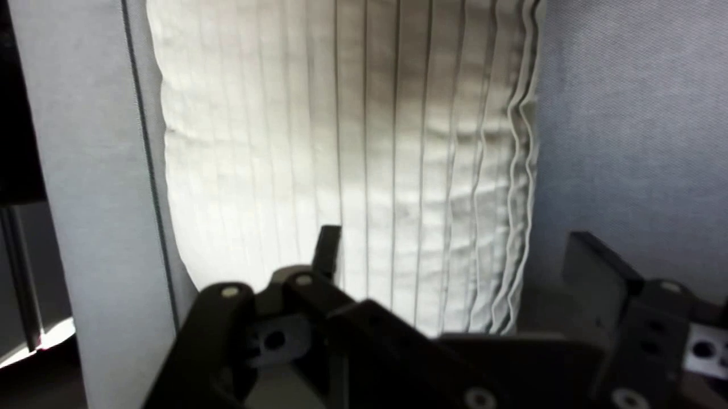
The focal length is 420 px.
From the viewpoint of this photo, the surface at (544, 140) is 27.9 cm away.
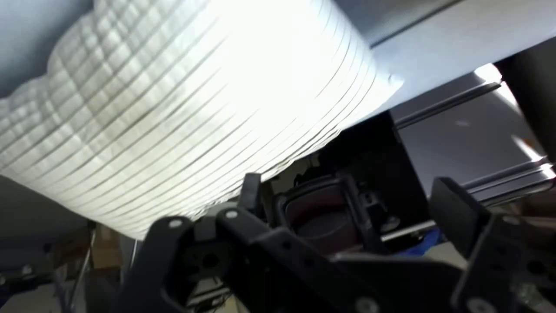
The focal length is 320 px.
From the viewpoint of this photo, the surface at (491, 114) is 110.5 cm away.
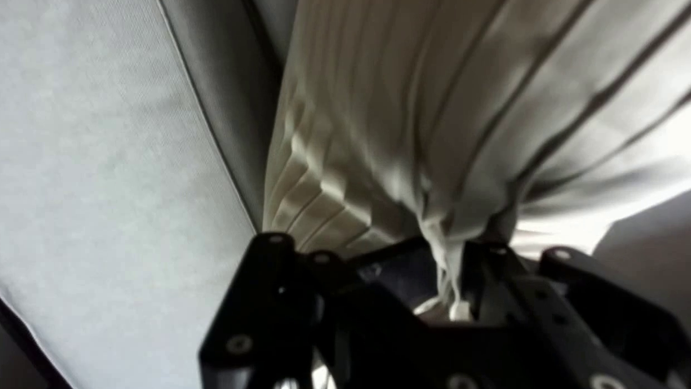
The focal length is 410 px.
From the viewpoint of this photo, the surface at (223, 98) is 28.2 cm away.
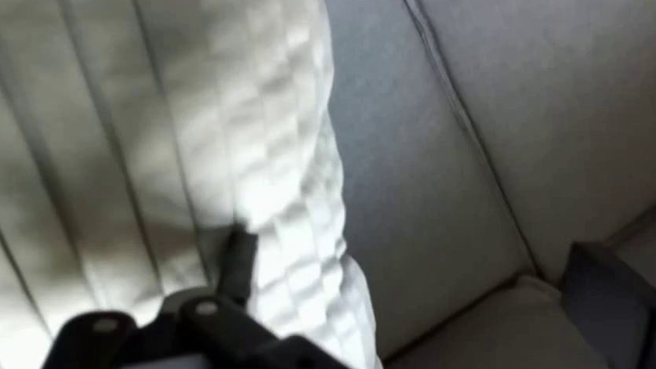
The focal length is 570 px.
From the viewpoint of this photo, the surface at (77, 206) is 13.2 cm away.
